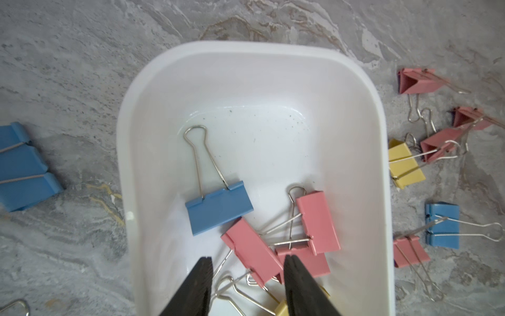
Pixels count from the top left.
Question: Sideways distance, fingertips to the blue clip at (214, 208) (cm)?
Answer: Left 2.7 centimetres.

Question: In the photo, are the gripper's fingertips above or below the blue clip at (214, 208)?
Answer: Below.

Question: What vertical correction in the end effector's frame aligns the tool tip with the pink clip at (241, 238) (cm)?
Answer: Down 2.9 centimetres.

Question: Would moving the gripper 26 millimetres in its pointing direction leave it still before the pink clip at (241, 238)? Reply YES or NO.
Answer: YES.

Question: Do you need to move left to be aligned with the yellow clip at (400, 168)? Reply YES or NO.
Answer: NO.

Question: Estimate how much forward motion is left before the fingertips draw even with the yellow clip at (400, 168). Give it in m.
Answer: 0.105 metres.

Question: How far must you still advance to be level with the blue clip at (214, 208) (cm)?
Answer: 5.0 centimetres.

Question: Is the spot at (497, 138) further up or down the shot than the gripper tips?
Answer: Up.

